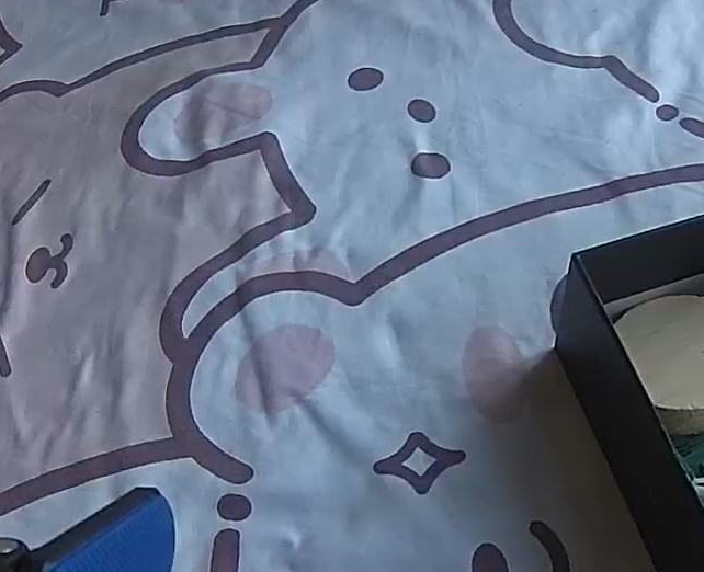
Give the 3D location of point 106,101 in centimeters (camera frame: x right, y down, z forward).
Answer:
(-15.6, -11.6, 49.2)

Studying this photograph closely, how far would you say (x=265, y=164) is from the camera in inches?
17.03

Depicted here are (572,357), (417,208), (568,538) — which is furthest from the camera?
(417,208)

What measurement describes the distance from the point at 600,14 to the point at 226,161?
0.819 feet

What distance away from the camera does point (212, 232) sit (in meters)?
0.413

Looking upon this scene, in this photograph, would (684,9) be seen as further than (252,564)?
Yes

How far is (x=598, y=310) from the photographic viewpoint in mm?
287

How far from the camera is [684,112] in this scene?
16.76 inches

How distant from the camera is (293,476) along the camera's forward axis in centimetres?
33.4

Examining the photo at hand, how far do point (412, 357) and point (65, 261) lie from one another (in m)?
0.197

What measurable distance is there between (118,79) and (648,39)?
33.3 centimetres

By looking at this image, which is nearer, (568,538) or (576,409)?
(568,538)

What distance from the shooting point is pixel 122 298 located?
0.399 meters

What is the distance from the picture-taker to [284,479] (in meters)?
0.334

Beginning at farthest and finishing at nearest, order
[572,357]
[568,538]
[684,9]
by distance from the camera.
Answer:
[684,9]
[572,357]
[568,538]

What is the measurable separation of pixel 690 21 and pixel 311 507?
14.93 inches

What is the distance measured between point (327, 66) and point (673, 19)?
0.221 m

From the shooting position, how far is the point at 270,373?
1.190 feet

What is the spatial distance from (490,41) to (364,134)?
0.106 m

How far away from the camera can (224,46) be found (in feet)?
1.660

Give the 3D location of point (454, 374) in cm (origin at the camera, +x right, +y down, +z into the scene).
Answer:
(4.4, 3.8, 34.9)

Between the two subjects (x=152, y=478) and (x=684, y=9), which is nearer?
(x=152, y=478)

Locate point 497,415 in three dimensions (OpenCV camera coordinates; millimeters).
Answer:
(60, 54, 336)
